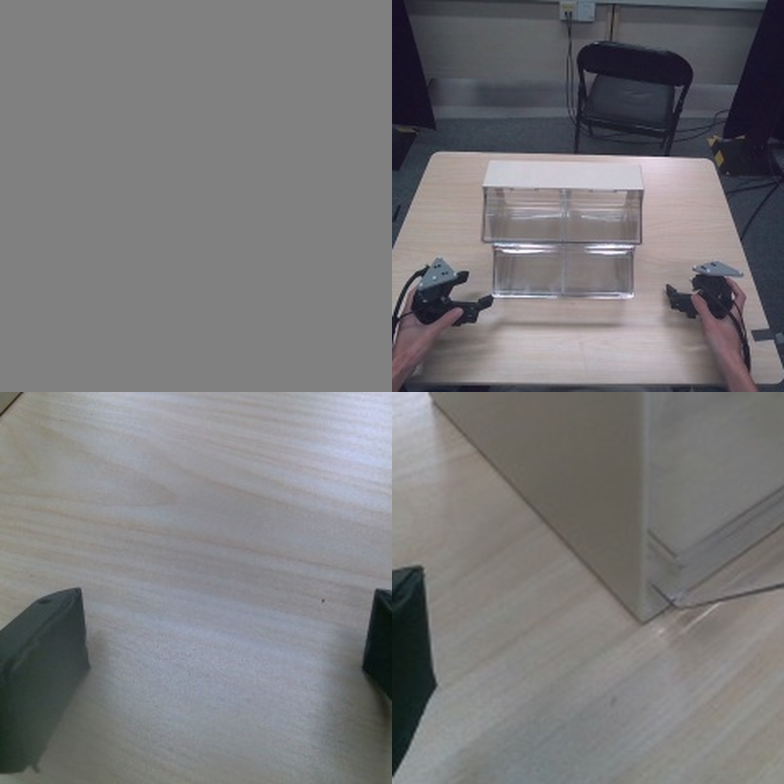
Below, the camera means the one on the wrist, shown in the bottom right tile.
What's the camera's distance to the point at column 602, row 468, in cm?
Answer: Around 13.1 cm.
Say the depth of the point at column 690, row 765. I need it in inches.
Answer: Around 5.4 in.
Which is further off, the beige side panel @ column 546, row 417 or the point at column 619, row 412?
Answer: The beige side panel @ column 546, row 417.
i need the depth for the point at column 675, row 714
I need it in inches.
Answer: Around 5.6 in.
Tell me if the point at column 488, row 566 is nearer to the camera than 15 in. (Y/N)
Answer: Y.
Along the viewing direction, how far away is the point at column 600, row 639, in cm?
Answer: Around 15.3 cm.
